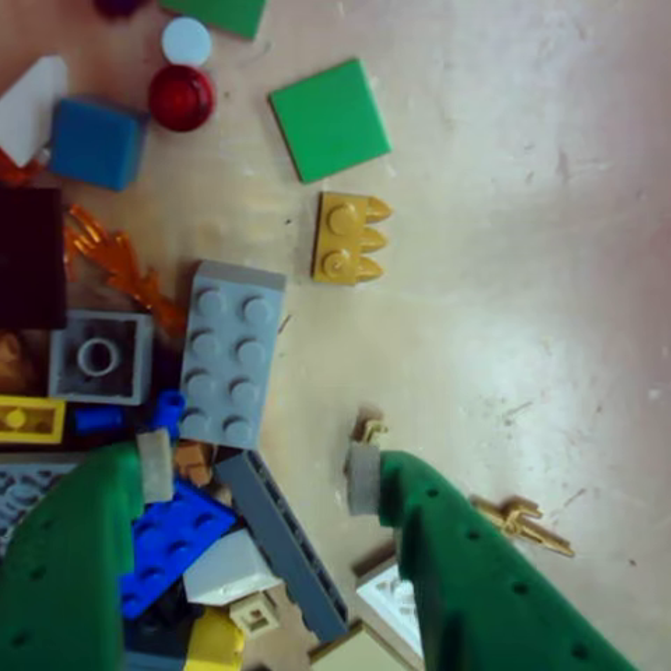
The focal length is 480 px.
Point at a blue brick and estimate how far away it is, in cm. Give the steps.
Position in the image: (98, 136)
Opposite edges: (86, 183), (106, 102)
Size in the image = √((106 - 86)² + (183 - 102)²) = 83 px
Real size ≈ 2.1 cm
Depth = focal length · real size / size in the image = 480 · 2.1 / 83 = 12.1 cm
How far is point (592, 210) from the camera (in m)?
0.143
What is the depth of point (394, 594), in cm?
17.5
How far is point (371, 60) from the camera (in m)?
0.134
